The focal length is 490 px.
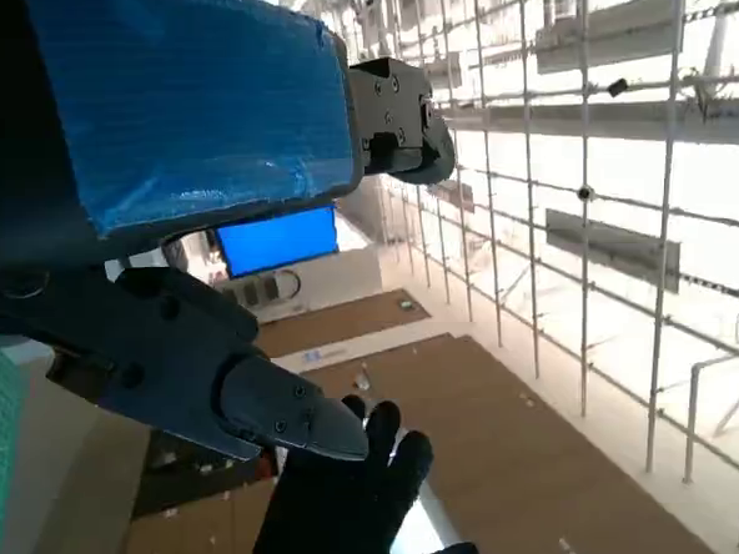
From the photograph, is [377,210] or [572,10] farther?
[377,210]

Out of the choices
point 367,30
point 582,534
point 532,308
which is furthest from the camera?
point 367,30

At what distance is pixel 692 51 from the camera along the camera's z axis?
212.7cm

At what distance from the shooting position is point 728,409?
2.49 m

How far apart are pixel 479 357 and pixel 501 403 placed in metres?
0.60

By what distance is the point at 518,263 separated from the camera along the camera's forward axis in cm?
396.2

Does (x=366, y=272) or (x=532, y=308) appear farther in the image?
(x=366, y=272)

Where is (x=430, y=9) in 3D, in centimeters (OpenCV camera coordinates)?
(52.5, -232.5, 425.1)

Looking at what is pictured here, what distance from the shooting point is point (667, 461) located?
258.5cm

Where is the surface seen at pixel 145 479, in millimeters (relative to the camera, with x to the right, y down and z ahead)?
(-1268, 1149, 2722)

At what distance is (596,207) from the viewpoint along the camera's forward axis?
3009mm

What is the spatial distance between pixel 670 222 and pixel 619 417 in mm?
1194

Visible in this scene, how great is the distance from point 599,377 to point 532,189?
1363mm

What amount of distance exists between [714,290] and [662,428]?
864mm

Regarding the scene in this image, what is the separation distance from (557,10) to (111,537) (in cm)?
369.7

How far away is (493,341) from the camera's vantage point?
401.7 centimetres

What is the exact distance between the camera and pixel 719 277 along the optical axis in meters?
2.39

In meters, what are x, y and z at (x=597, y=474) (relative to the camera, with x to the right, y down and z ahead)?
(1.144, 0.995, 2.446)

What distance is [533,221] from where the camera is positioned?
359.3 cm

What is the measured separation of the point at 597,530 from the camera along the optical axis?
84.46 inches

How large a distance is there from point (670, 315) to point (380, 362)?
6.564 ft

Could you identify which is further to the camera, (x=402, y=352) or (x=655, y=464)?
(x=402, y=352)

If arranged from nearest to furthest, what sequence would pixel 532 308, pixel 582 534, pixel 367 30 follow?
pixel 582 534 → pixel 532 308 → pixel 367 30
